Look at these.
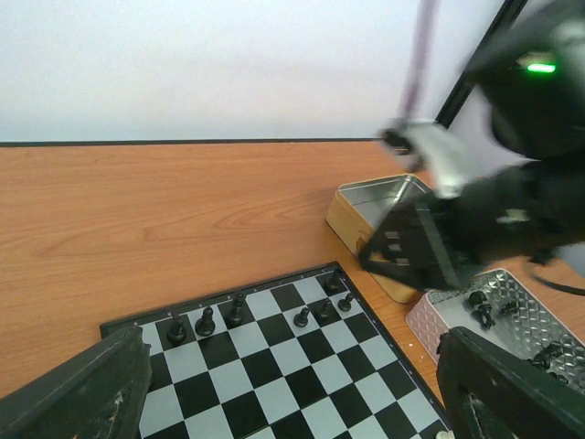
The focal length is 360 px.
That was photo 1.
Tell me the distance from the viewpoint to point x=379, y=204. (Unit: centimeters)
61.2 cm
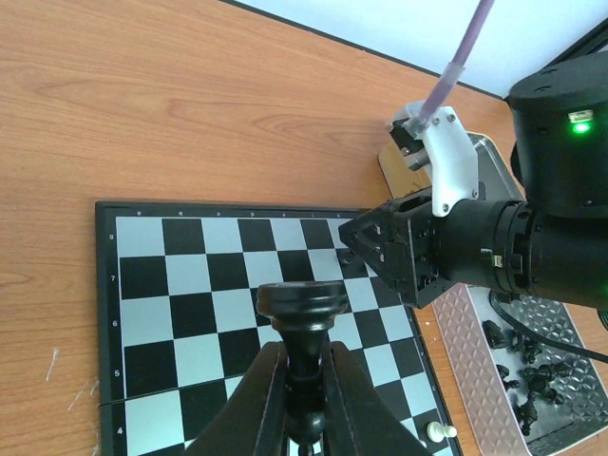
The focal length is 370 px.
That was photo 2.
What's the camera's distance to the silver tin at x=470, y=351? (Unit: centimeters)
36.6 cm
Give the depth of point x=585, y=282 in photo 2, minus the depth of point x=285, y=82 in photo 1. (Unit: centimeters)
-46.8 cm
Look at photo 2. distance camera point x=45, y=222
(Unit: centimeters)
26.6 cm
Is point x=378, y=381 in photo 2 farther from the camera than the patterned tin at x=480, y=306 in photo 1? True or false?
False
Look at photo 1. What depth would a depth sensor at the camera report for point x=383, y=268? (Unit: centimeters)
27.6 cm
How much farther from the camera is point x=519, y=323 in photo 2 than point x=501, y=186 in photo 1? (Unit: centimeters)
23.8 cm
